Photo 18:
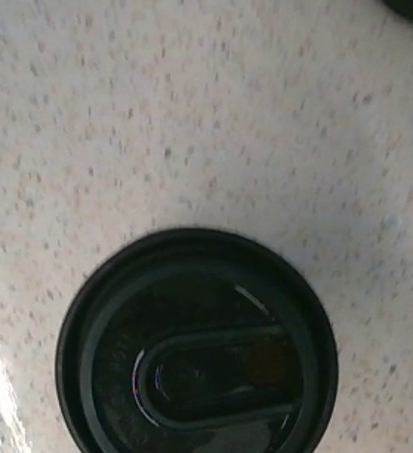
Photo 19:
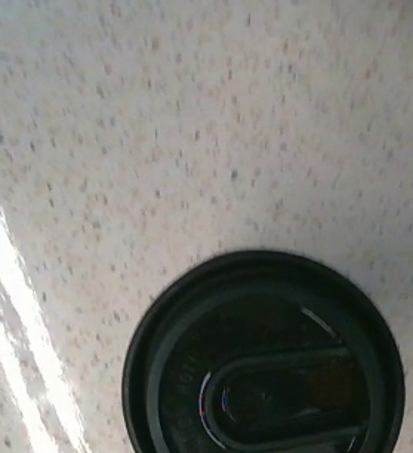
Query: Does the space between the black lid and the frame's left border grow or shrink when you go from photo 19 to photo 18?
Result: Shrink
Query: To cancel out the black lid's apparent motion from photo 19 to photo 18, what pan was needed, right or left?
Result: Left
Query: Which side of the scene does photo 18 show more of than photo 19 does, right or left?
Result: Right
